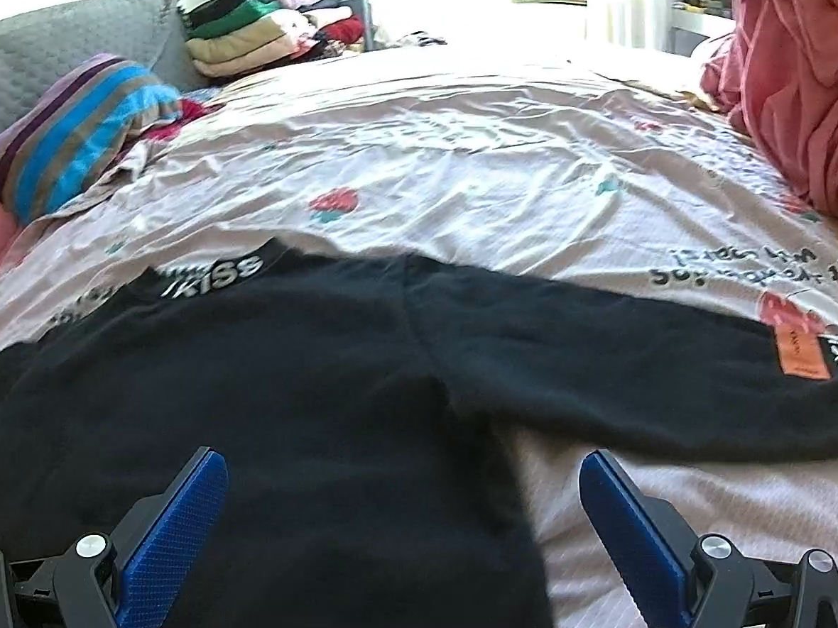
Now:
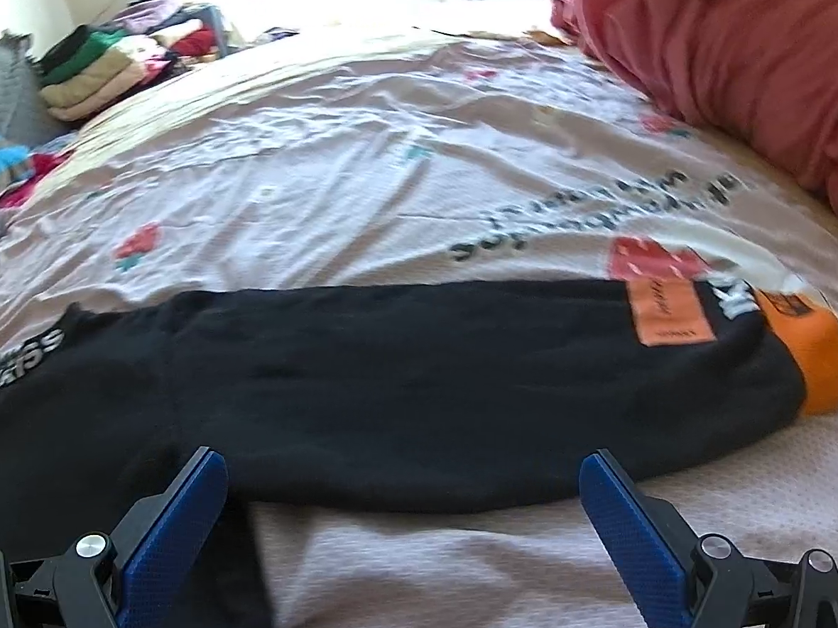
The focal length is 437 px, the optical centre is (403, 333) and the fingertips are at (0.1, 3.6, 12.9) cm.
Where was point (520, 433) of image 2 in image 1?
[711, 413]
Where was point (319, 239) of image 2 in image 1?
[533, 239]
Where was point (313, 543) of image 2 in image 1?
[571, 471]
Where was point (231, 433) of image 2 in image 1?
[490, 374]
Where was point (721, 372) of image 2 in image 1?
[833, 401]
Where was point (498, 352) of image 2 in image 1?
[693, 356]
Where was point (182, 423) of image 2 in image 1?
[437, 359]
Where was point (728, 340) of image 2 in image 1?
out of view
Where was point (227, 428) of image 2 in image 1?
[486, 370]
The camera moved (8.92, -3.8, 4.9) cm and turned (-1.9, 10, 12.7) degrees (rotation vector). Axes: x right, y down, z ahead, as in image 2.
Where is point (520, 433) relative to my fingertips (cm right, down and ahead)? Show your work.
Match in image 1: (711, 413)
Lens distortion: large, but it mostly cancels out here
Without the rotation = (711, 413) rotated by (1.9, -10, -12.7) degrees = (615, 336)
Shift in y = 336 − 433 = -97 px
Pixels from centre = 336 − 333 = 3 px
Depth = (focal length × move down − pixels from centre × move ahead) ÷ shift = (437 × (-3.8) − 3 × 4.9) ÷ (-97) = (-1660.6 − 14.7) ÷ (-97) = -1675.3 ÷ (-97) = 17.3 cm
Right of the camera ≈ 4.8 cm
Down from the camera ≈ 4.1 cm
From the fingertips = (right, down, depth) − fingertips = (4.8, 4.1, 17.3) − (0.1, 3.6, 12.9) = (4.7, 0.5, 4.4) cm
Between the fingers? no
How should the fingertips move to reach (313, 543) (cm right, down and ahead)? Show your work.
Match in image 1: (571, 471)
Lens distortion: too large to triangulate
Estimated depth ≈ 14.4 cm
Right of the camera ≈ -3.3 cm
Down from the camera ≈ 7.7 cm
From the fingertips = (right, down, depth) − fingertips = (-3.3, 7.7, 14.4) − (0.1, 3.6, 12.9) = (-3.4, 4.1, 1.5) cm
Between the fingers? no
